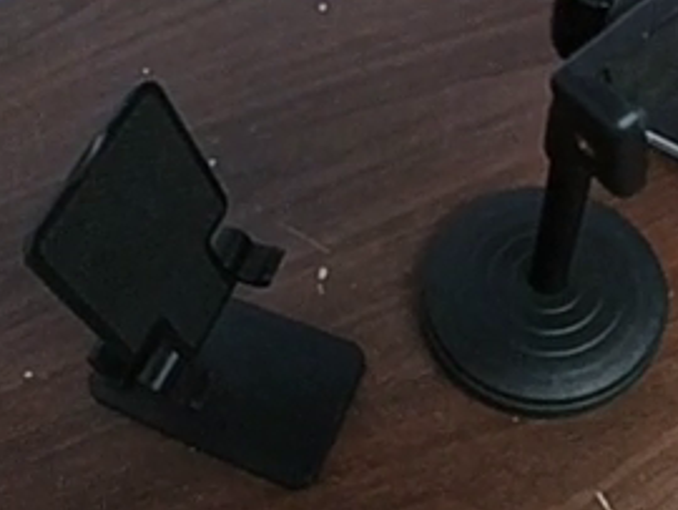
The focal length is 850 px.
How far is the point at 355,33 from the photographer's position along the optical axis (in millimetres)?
475

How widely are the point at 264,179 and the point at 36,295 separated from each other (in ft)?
0.432

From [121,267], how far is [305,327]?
0.136m

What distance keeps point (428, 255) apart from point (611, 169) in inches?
7.83

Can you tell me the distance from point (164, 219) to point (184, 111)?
204 millimetres

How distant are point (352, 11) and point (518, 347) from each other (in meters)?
0.237

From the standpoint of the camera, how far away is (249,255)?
12.47 inches

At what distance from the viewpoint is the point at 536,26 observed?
464mm

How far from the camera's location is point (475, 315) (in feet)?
1.190

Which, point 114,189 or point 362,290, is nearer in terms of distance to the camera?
point 114,189

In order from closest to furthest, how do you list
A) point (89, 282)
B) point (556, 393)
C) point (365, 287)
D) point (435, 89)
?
point (89, 282)
point (556, 393)
point (365, 287)
point (435, 89)

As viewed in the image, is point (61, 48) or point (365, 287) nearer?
point (365, 287)

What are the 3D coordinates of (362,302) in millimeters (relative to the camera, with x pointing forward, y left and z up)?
(389, -11, -22)

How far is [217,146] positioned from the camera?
445 millimetres

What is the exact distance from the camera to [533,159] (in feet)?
1.370

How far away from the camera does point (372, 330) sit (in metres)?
0.382

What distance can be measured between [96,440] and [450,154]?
22.3 centimetres

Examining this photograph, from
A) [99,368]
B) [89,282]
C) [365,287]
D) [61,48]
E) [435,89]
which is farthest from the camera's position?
[61,48]

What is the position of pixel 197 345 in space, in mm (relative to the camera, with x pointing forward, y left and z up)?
(302, 51, -33)

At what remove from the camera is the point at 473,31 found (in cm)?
46.6

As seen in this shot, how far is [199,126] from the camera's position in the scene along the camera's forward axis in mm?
453

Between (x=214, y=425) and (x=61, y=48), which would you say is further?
(x=61, y=48)

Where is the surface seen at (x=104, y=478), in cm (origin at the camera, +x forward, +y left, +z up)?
(36.1, 10.6, -9.9)
